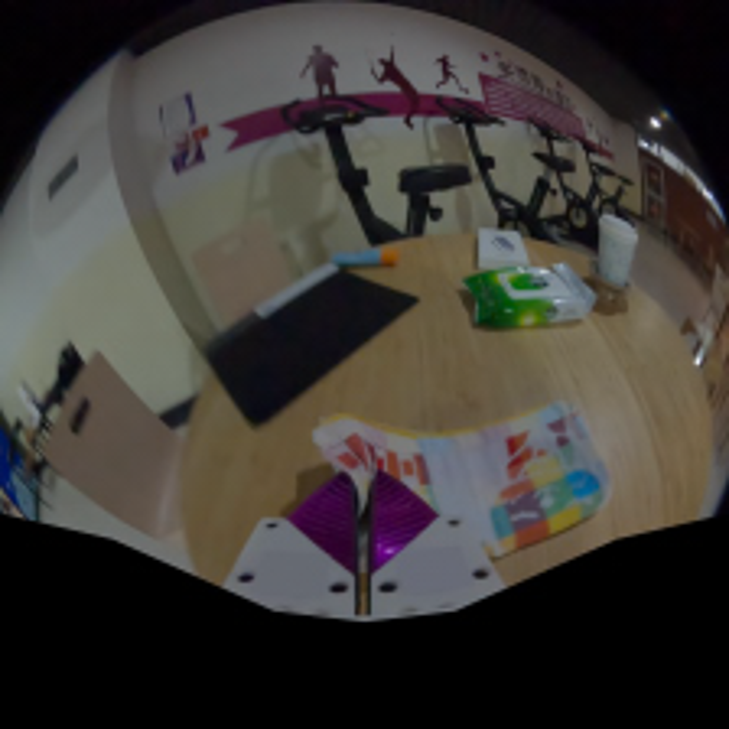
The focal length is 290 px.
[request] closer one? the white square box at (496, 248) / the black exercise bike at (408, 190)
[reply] white square box
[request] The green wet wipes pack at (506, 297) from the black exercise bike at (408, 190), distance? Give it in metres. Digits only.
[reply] 0.701
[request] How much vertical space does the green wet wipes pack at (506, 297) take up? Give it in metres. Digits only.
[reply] 0.044
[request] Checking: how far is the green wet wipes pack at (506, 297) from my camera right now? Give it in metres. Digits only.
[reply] 0.371
